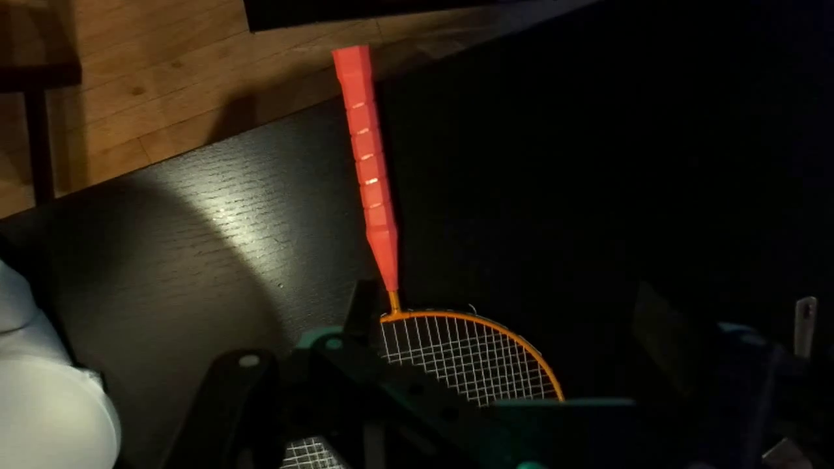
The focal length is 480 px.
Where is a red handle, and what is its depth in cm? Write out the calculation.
Pixel: (352, 57)
Edges: (349, 47), (396, 290)
Apparent size = √((396 − 349)² + (290 − 47)²) = 248 px
Actual size ≈ 19.9 cm
Distance = focal length × actual size / apparent size = 480 × 19.9 / 248 = 38.5 cm
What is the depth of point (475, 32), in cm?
114.5
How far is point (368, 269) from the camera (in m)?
0.430
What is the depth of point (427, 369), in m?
0.462
